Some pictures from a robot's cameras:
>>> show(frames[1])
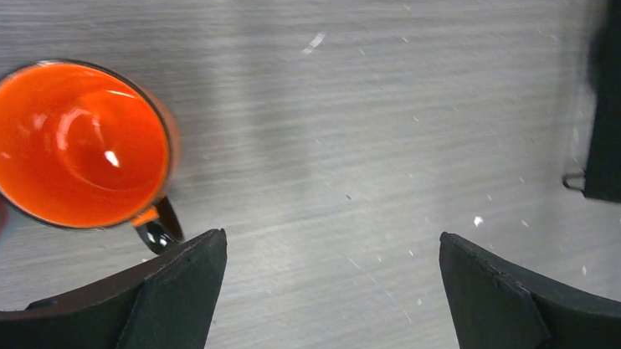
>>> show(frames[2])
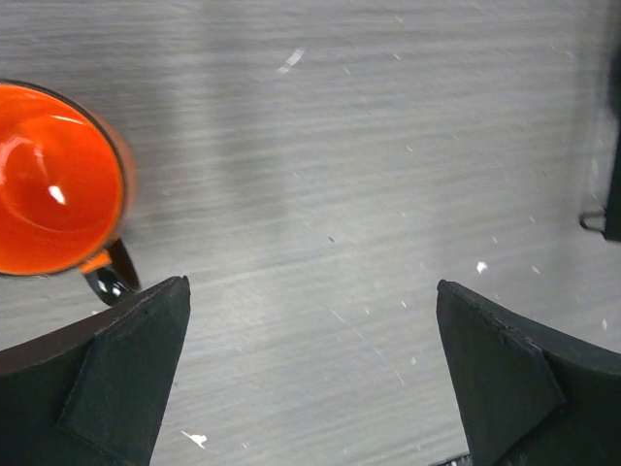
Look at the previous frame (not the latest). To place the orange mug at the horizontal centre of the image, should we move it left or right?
Right.

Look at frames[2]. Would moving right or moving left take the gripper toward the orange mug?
Left.

